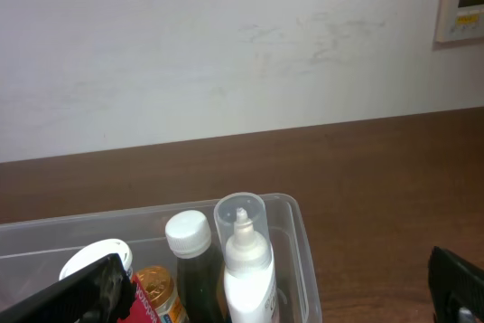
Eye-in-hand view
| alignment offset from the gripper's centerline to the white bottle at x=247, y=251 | Left: 10 mm, down: 46 mm |
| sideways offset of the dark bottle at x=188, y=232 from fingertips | Left: 52 mm |
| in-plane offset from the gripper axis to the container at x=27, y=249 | Left: 221 mm, down: 115 mm |
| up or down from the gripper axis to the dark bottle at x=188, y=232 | Down |
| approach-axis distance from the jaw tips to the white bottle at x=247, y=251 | 60 mm |
